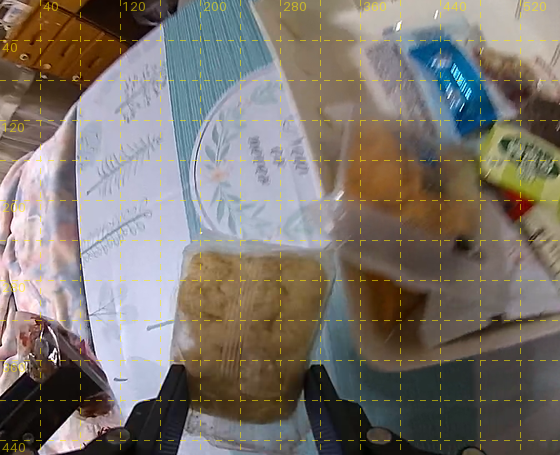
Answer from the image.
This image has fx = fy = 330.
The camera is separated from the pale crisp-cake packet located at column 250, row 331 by 113 mm.
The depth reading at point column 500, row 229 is 157 mm.
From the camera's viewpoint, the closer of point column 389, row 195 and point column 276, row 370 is point column 276, row 370.
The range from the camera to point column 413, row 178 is 151 mm.
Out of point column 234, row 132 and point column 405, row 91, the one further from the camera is point column 234, row 132.
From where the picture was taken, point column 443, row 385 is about 207 mm away.
